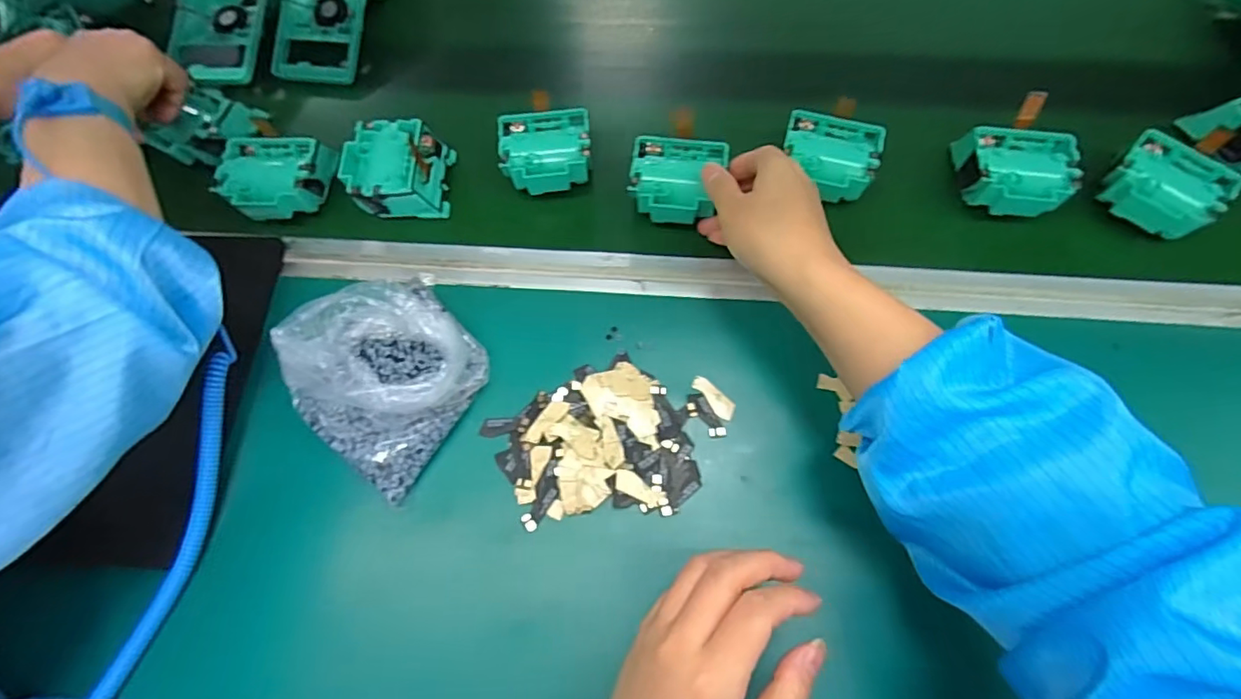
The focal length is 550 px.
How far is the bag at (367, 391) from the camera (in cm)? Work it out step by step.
Endpoints: (291, 312), (434, 455)
Physical size ~ 14.3 cm
Size in the image = sqrt((434 - 291)**2 + (455 - 312)**2) = 202 px
Distance = focal length * physical size / size in the image = 550 * 14.3 / 202 = 38.9 cm
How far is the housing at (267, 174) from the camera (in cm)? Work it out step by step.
Endpoints: (213, 178), (333, 178)
Physical size ~ 10.2 cm
Size in the image = 333 - 213 = 120 px
Distance = focal length * physical size / size in the image = 550 * 10.2 / 120 = 46.8 cm
